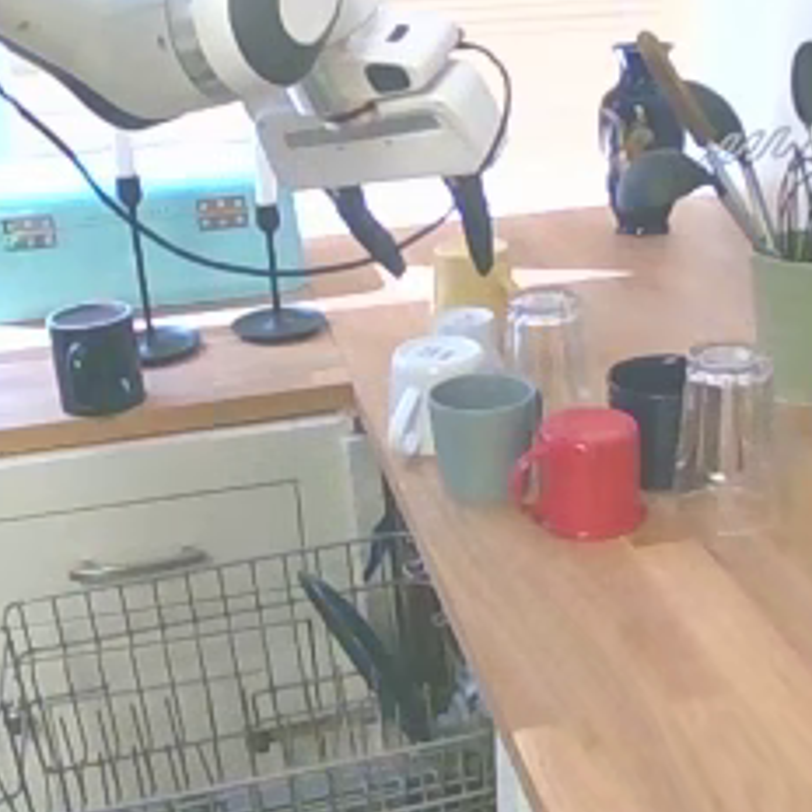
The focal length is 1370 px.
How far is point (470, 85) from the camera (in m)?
0.95
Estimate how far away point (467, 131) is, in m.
0.95
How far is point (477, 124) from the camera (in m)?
0.95
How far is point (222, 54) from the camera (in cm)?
84.4
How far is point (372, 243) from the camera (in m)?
1.09
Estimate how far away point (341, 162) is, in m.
1.03
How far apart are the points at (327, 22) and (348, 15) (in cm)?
6.0
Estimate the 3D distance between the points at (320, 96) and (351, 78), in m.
0.03
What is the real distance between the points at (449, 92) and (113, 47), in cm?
22.5
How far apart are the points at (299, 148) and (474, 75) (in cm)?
15.9
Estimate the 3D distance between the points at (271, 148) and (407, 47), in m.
0.17
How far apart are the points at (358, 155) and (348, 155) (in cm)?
0.9
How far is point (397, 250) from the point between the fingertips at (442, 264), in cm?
4.2
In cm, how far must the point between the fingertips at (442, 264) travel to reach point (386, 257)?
4.6
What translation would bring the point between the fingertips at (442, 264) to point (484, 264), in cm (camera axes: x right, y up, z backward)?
3.2, -0.4, 3.7
